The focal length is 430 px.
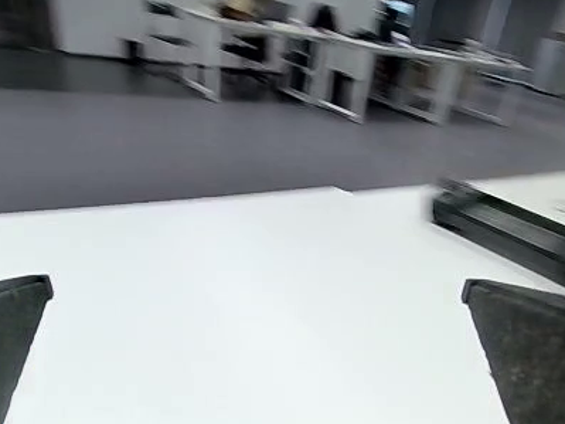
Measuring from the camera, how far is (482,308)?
91 mm

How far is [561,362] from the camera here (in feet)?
0.22

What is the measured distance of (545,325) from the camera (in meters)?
0.07

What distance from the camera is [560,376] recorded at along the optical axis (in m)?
0.07

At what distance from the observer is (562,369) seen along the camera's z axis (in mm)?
68

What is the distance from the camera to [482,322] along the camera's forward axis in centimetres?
9.1

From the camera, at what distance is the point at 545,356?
71mm

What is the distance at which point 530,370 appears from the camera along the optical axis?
0.246 feet
